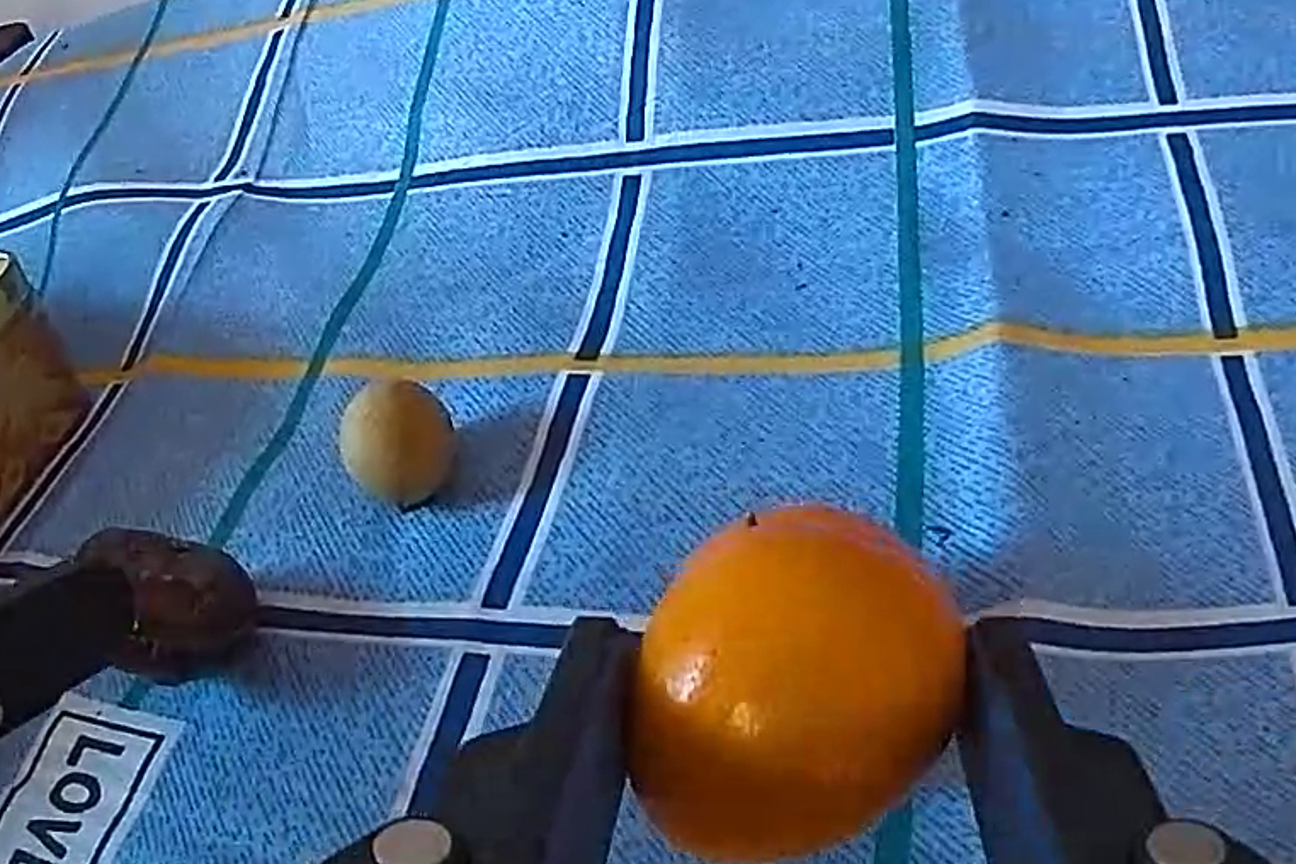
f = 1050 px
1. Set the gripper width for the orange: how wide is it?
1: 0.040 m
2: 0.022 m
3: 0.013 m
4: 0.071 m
1
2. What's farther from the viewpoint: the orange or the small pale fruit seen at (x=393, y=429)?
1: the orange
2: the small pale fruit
2
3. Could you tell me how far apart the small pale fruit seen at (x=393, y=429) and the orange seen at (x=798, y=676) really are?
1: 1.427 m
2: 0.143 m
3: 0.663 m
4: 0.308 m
2
